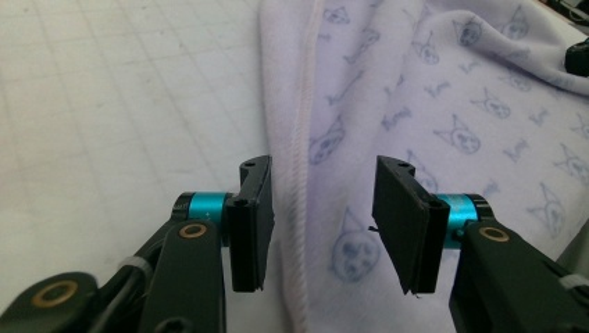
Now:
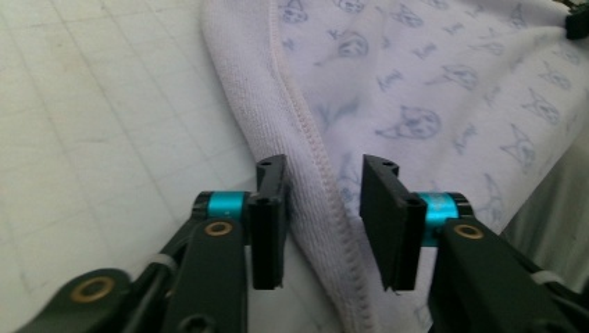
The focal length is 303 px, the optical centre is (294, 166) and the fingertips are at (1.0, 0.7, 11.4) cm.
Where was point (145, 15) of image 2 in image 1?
[216, 53]
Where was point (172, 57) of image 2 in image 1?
[243, 93]
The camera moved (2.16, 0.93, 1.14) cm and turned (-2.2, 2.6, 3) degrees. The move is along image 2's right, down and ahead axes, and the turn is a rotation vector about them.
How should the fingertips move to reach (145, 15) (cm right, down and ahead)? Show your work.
In image 1: (216, 53)
Lens distortion: small
Corrected for the turn = (216, 53) rotated by (2.2, -2.6, -3) degrees = (194, 43)
Parallax in x = 194 - 145 = 49 px
Pixels from centre = 194 - 294 = -100 px
Depth = (focal length · move right - pixels from centre · move ahead) / parallax = (303 · 2.16 - (-100) · 1.14) / 49 = (654.48 - (-114)) / 49 = 768.48 / 49 = 15.7 cm
Right of the camera = (x - centre x) · depth / focal length = (145 - 294) · 15.7 / 303 = -7.7 cm
Down from the camera = (y - centre y) · depth / focal length = (15 - 166) · 15.7 / 303 = -7.8 cm
From the fingertips = (right, down, depth) - fingertips = (-7.7, -7.8, 15.7) - (1.0, 0.7, 11.4) = (-8.7, -8.5, 4.3) cm
Would closing now pinch that exact spot? no
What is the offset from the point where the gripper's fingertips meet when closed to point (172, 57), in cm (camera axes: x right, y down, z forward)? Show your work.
In image 1: (243, 93)
Lens distortion: small
Corrected for the turn = (243, 93) rotated by (2.2, -2.6, -3) degrees = (224, 83)
Parallax in x = 224 - 172 = 52 px
Pixels from centre = 224 - 294 = -70 px
Depth = (focal length · move right - pixels from centre · move ahead) / parallax = (303 · 2.16 - (-70) · 1.14) / 52 = (654.48 - (-79.8)) / 52 = 734.28 / 52 = 14.1 cm
Right of the camera = (x - centre x) · depth / focal length = (172 - 294) · 14.1 / 303 = -5.7 cm
Down from the camera = (y - centre y) · depth / focal length = (57 - 166) · 14.1 / 303 = -5.1 cm
From the fingertips = (right, down, depth) - fingertips = (-5.7, -5.1, 14.1) - (1.0, 0.7, 11.4) = (-6.7, -5.8, 2.7) cm
Would closing now pinch that exact spot? no
